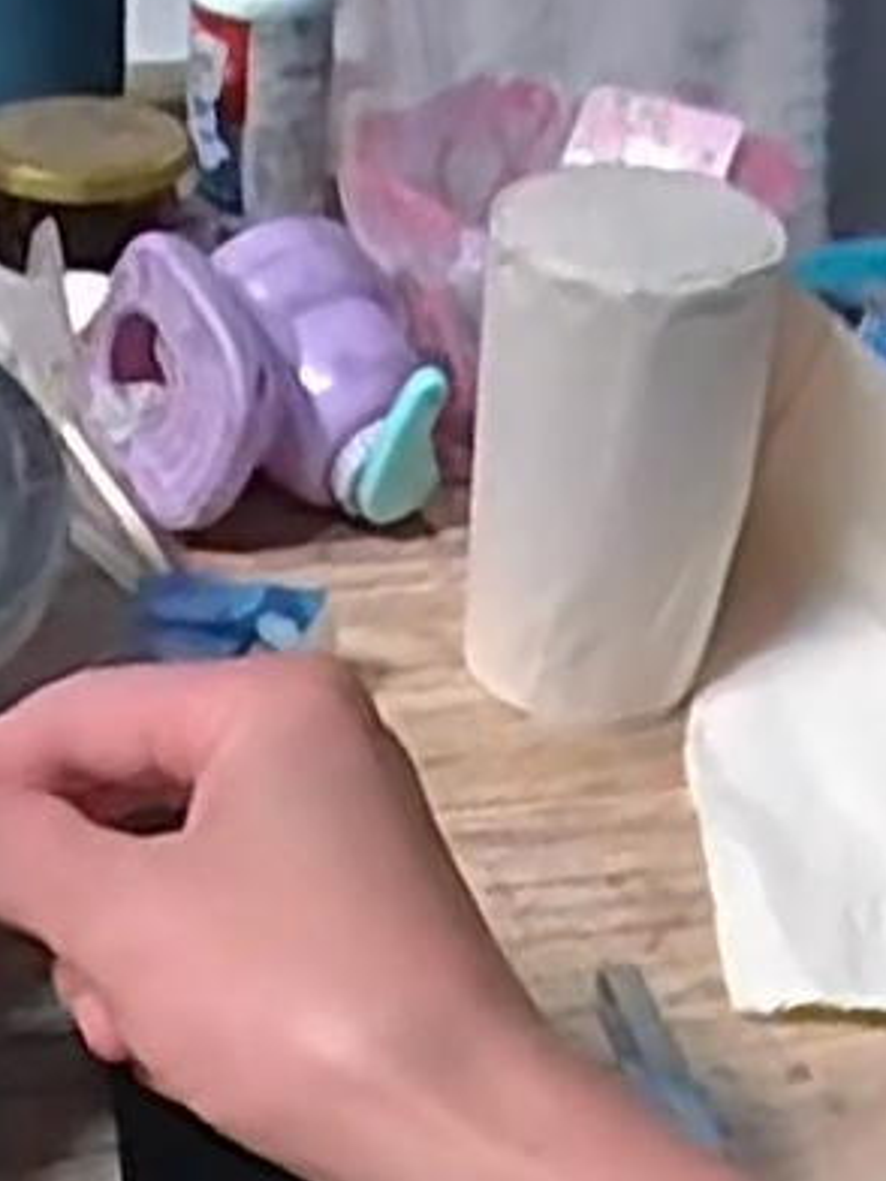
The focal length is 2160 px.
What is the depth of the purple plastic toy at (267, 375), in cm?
59.8
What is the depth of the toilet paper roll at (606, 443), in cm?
52.4
